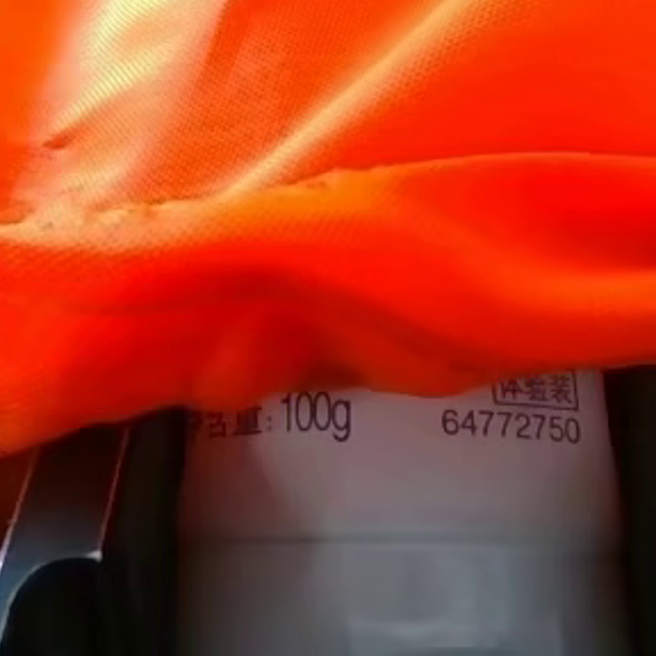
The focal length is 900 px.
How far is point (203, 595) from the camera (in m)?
0.073
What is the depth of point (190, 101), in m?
0.083
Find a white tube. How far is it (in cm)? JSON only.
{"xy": [399, 568], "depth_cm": 6.7}
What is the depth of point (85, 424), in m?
0.066
